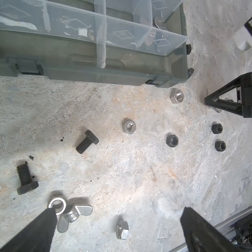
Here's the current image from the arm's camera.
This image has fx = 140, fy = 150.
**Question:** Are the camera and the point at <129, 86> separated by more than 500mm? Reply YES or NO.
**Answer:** NO

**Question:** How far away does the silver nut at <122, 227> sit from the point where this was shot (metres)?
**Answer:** The depth is 0.220m.

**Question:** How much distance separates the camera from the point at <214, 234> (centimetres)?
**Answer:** I'd say 6.7cm.

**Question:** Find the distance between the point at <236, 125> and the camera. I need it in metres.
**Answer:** The point at <236, 125> sits about 0.381m away.

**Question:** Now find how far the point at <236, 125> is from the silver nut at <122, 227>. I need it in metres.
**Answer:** They're about 0.366m apart.

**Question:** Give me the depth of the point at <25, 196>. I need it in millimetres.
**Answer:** It's about 185mm away.

